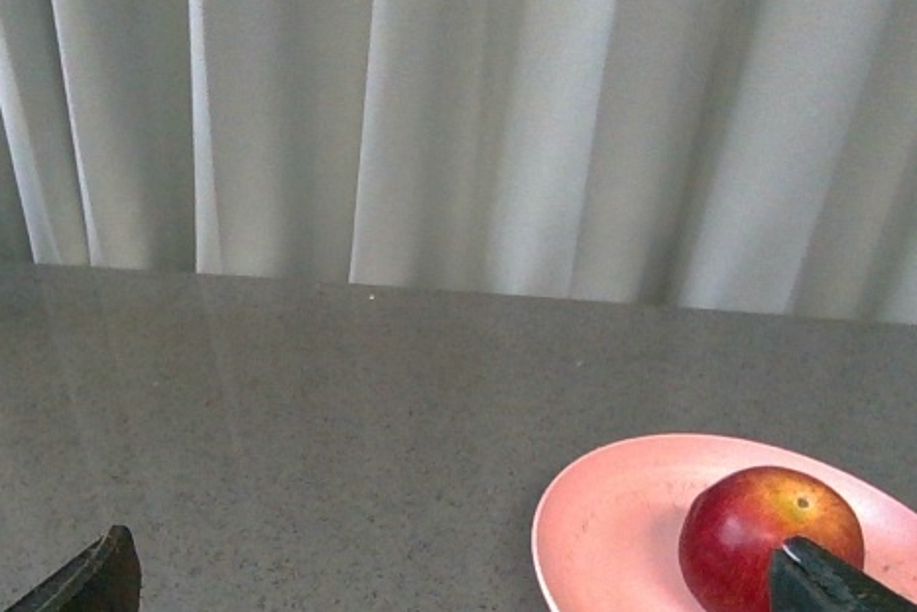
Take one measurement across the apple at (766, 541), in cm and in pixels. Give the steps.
Actual size ≈ 8.1 cm
Edge pixels: (696, 600), (832, 488)
Size in pixels = √((832 − 696)² + (600 − 488)²) = 176 px
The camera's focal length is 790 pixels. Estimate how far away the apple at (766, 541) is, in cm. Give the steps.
Depth = focal length × actual size ÷ size in pixels = 790 × 8.1 ÷ 176 = 36.4 cm
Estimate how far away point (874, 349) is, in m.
0.640
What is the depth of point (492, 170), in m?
0.694
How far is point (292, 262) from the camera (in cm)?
77.1
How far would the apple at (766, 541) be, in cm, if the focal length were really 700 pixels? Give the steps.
Depth = focal length × actual size ÷ size in pixels = 700 × 8.1 ÷ 176 = 32.2 cm
